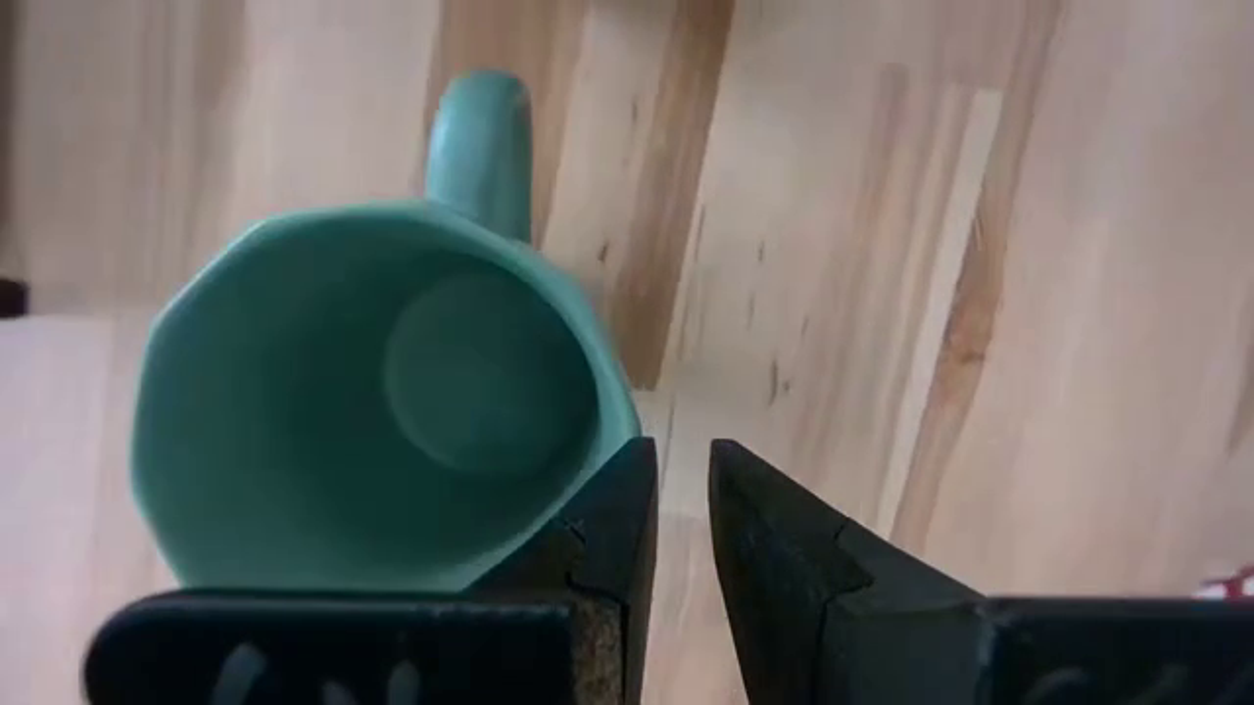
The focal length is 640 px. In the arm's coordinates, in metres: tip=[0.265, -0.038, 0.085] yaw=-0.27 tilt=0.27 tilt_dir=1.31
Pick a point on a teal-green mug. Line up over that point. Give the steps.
Teal-green mug: pixel (373, 410)
Going straight down, the gripper lands at: (665, 391)
Gap right in the picture ≈ -0.086 m
Gap up in the picture ≈ -0.002 m
Picture right, in the arm's axes = (cos(yaw), sin(yaw)) = (cos(-0.27), sin(-0.27)) = (0.964, -0.267)
Picture up, in the arm's axes = (-sin(yaw), cos(yaw)) = (0.267, 0.964)
Move = gap right × picture right + gap up × picture up = -0.086 × (0.964, -0.267) + (-0.002) × (0.267, 0.964) = (-0.083, 0.021) m
Goal = tip + move = (0.265, -0.038) + (-0.083, 0.021) = (0.182, -0.017) m
Distance to move = √((-0.083)² + 0.021²) = 0.086 m
Lined up already (within 0.02 m)? 0.086 ≥ 0.02, so no
